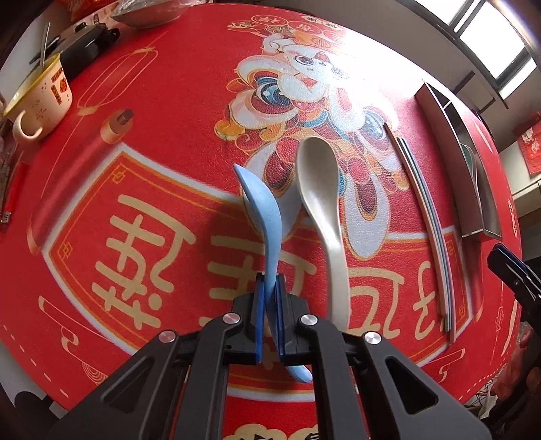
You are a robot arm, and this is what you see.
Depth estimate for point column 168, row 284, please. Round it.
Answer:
Around 12 centimetres
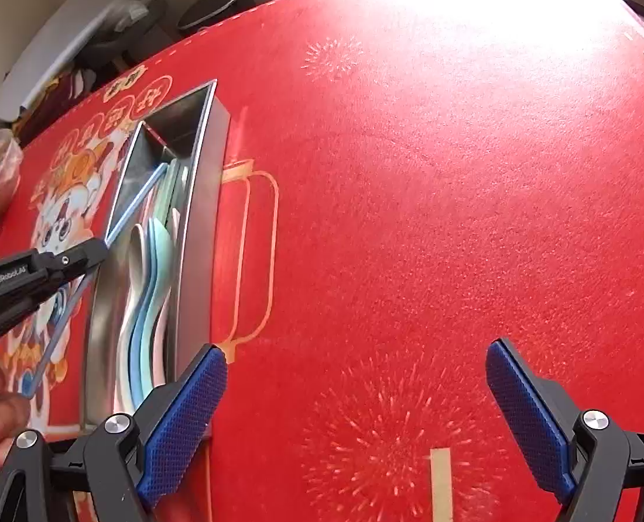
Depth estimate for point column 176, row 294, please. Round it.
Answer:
Around 19 centimetres
